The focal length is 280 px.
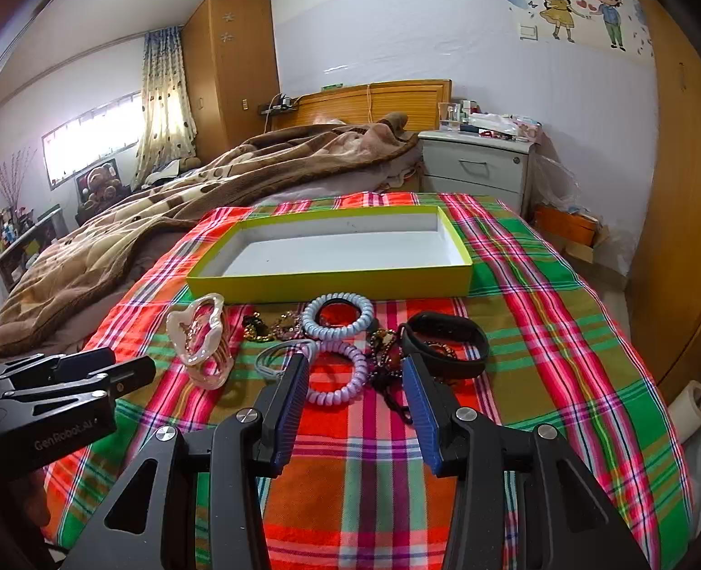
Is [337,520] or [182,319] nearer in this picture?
[337,520]

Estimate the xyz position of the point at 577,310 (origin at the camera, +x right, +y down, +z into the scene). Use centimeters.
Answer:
(22.0, 2.3, 20.4)

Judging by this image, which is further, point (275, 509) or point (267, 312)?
point (267, 312)

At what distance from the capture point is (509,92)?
0.938m

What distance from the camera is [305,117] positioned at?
1710 millimetres

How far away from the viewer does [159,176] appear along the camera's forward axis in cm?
187.4

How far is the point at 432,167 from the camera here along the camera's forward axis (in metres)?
0.935

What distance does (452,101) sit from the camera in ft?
3.712

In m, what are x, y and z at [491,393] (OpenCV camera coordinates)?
(0.093, 0.072, 0.159)

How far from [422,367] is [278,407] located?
55 millimetres

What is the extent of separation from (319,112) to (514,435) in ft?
6.487

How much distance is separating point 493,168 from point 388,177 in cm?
37.2

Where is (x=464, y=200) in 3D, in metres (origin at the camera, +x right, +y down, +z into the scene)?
(0.200, -0.150, 0.449)

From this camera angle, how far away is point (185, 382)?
0.611 ft

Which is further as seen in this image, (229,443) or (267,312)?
(267,312)

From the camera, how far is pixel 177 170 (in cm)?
195.3

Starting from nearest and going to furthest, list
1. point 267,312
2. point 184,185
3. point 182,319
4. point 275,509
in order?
point 275,509 < point 182,319 < point 267,312 < point 184,185

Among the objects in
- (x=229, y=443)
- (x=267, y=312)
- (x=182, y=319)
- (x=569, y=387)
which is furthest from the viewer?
(x=267, y=312)

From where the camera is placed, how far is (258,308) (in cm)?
25.3

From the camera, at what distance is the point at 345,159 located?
31.78 inches

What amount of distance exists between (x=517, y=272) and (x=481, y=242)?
7.1 cm

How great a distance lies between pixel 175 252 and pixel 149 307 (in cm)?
14.6

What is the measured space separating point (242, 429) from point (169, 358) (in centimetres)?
19.2
